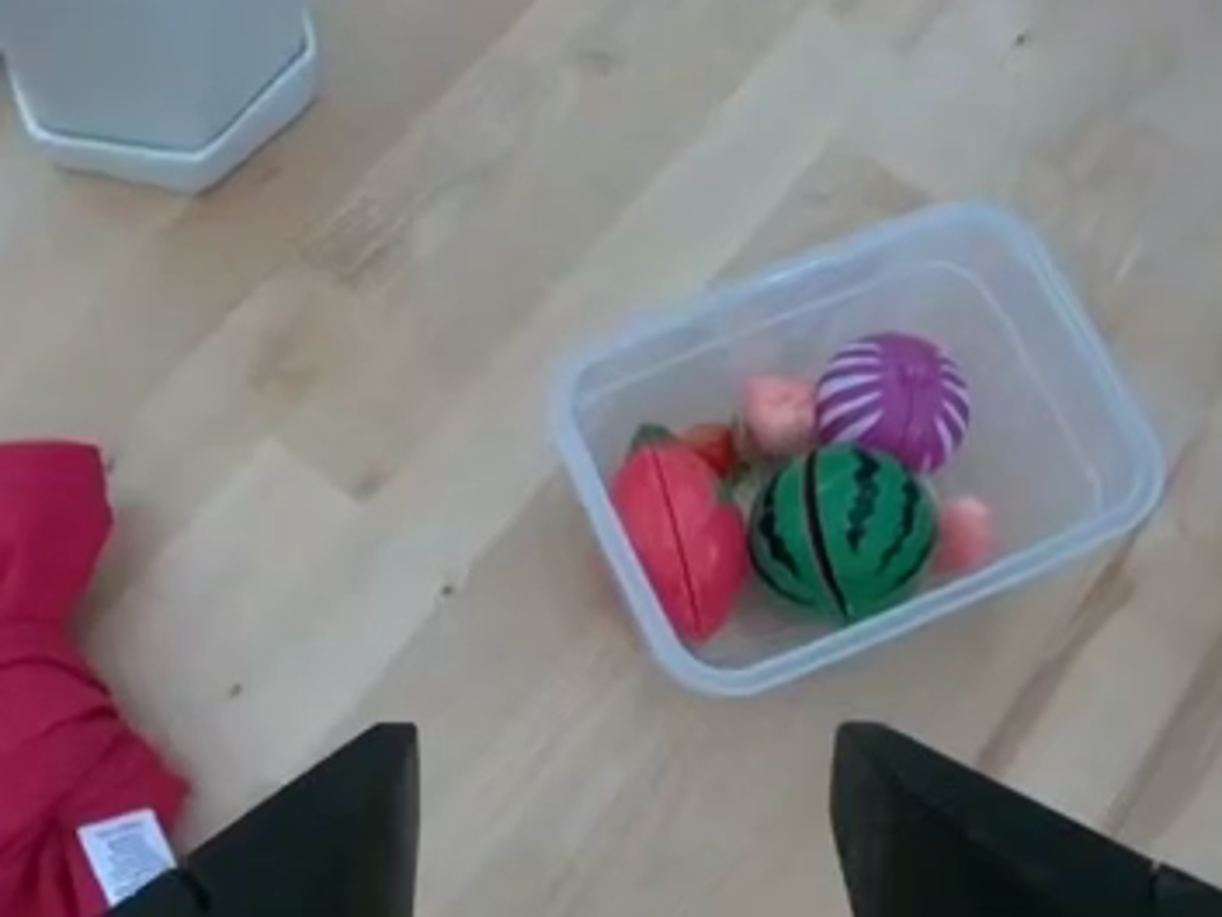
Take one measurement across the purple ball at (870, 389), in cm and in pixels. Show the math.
Physical size ≈ 5.3 cm
Edge pixels: (819, 373), (965, 419)
Apparent size = √((965 − 819)² + (419 − 373)²) = 153 px
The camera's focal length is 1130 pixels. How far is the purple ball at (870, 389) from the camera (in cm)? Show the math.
Depth = focal length × physical size ÷ apparent size = 1130 × 5.3 ÷ 153 = 39.1 cm
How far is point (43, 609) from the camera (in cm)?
37.1
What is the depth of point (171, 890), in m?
0.07
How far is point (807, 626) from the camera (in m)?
0.41
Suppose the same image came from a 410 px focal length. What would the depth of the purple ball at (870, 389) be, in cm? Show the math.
Depth = focal length × physical size ÷ apparent size = 410 × 5.3 ÷ 153 = 14.2 cm
